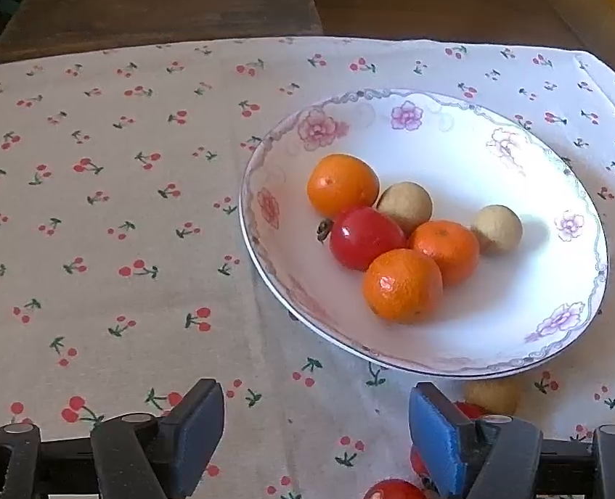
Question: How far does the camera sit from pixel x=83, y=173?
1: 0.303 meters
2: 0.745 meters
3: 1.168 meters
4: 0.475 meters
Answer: 1: 0.303 meters

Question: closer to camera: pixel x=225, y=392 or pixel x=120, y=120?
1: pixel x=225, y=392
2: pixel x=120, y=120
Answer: 1: pixel x=225, y=392

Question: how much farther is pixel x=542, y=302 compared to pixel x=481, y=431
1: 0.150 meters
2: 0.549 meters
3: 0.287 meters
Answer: 1: 0.150 meters

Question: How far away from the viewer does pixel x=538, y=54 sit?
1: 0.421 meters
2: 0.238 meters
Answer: 1: 0.421 meters

